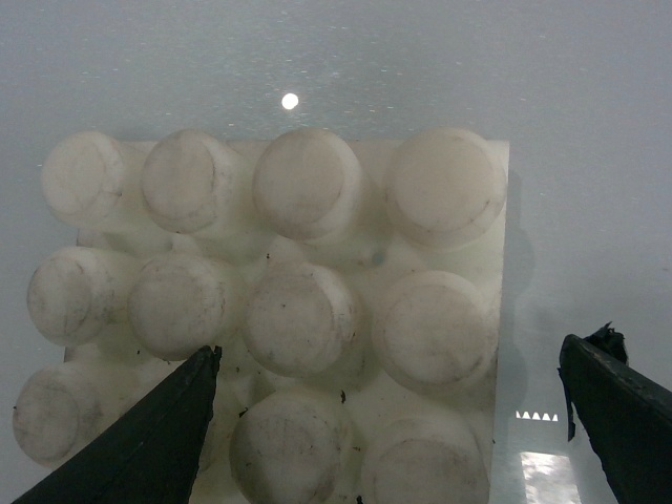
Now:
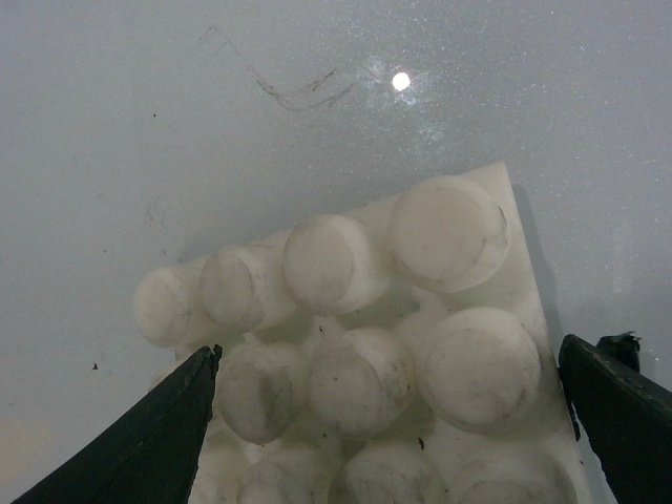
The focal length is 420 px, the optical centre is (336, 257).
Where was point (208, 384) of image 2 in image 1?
on the gripper
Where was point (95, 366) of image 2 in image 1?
out of view
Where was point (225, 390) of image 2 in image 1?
moved
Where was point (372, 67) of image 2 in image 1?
out of view
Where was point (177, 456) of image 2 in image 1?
on the gripper
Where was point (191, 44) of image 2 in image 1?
out of view
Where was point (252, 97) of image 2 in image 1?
out of view
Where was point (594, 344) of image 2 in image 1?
on the gripper
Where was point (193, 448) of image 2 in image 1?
on the gripper
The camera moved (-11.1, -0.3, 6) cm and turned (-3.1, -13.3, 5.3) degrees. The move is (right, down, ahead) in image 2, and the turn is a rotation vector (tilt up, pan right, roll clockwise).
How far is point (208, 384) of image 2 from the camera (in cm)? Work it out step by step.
In image 1: it moves with the camera, so can't triangulate
Depth by eye: about 9.7 cm
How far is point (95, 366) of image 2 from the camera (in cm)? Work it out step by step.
In image 1: out of view, so can't triangulate
Depth by eye: about 18.7 cm
